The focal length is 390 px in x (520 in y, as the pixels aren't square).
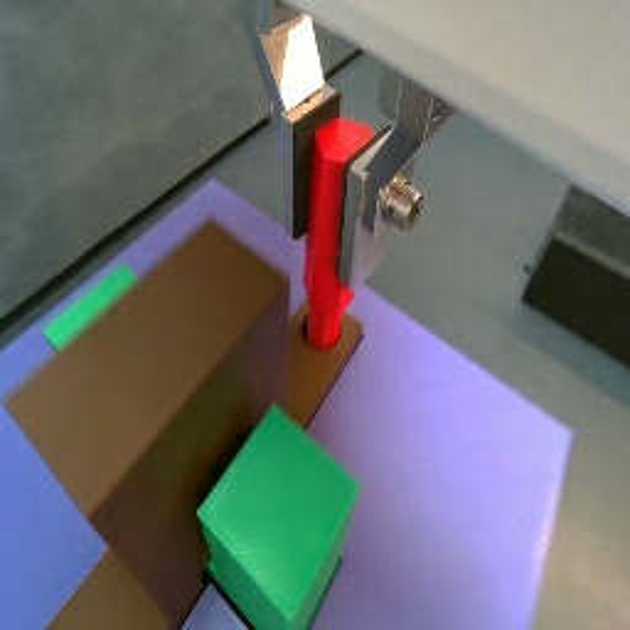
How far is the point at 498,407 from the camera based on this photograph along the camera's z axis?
17.8 centimetres

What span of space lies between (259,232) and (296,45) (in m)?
0.12

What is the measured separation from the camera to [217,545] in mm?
94

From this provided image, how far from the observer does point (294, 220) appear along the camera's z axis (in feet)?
0.46

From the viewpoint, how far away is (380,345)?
0.19 metres

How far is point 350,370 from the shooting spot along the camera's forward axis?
18.5 cm

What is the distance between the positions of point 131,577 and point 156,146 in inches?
10.51

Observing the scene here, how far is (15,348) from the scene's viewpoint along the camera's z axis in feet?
0.59

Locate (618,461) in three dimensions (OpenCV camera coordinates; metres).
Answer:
(0.186, 0.064, 0.228)

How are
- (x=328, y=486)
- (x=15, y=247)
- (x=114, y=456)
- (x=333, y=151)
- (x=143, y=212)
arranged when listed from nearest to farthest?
(x=114, y=456) < (x=328, y=486) < (x=333, y=151) < (x=15, y=247) < (x=143, y=212)

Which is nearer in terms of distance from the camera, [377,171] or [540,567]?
[377,171]

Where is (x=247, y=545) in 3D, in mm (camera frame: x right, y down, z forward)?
(-14, 40, 89)

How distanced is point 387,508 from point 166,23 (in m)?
0.34

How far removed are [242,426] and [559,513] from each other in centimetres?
19.4

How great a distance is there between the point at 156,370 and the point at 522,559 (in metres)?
0.14

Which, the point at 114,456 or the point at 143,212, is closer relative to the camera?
the point at 114,456

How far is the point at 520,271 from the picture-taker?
307 mm

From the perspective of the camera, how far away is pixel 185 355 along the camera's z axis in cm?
8.8

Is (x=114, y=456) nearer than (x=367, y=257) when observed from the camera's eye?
Yes

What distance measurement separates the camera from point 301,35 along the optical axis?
12.1 centimetres

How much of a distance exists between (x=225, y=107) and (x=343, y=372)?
26.5 cm

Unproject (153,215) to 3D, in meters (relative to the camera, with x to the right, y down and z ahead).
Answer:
(-0.128, -0.064, 0.319)

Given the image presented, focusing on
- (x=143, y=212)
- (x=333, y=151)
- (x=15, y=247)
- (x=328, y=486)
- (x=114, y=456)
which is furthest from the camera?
(x=143, y=212)
